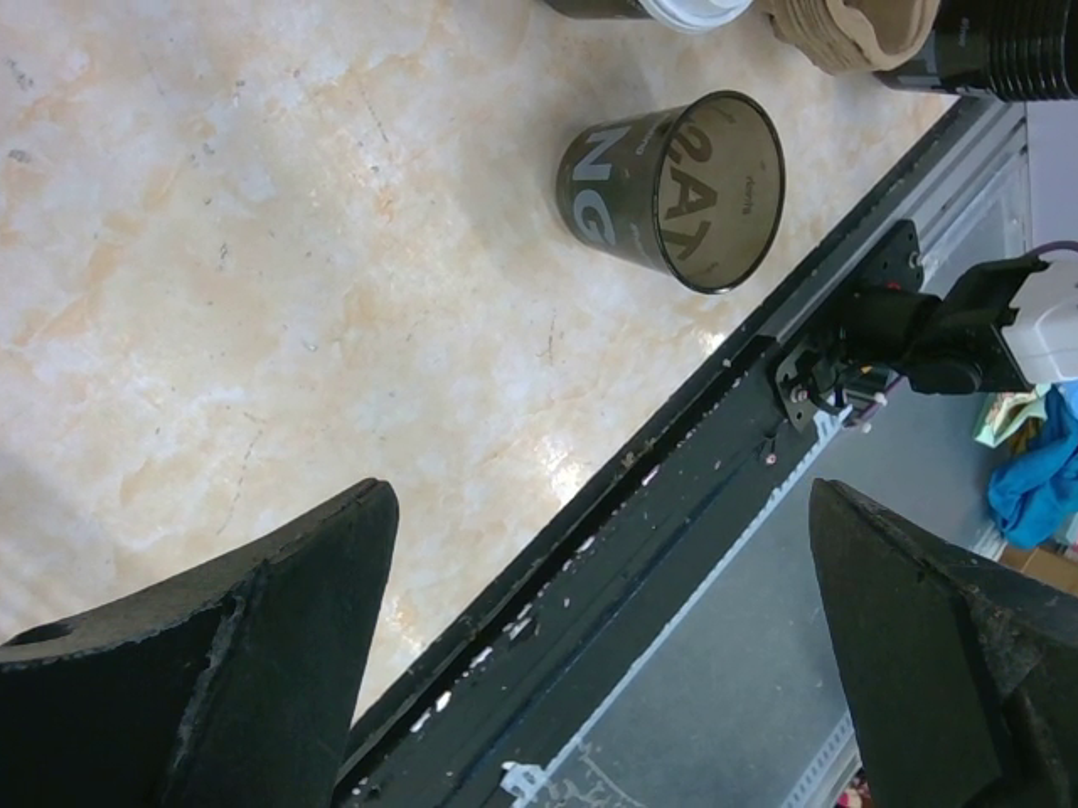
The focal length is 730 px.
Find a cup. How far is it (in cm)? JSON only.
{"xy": [630, 209], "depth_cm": 32.3}
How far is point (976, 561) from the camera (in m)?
0.099
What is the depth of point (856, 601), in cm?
12.0
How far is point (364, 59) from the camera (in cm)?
30.5
